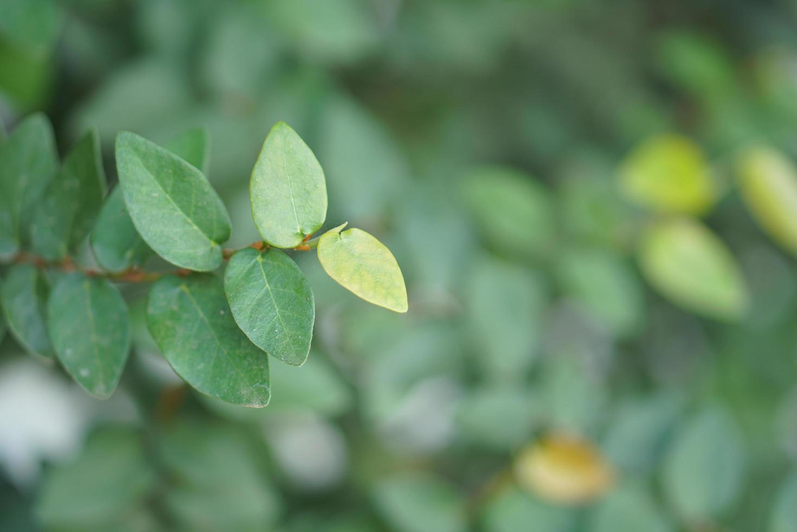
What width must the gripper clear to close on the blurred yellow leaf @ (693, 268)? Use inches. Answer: 0.7 inches.
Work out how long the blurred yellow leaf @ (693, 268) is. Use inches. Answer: 1.1 inches.
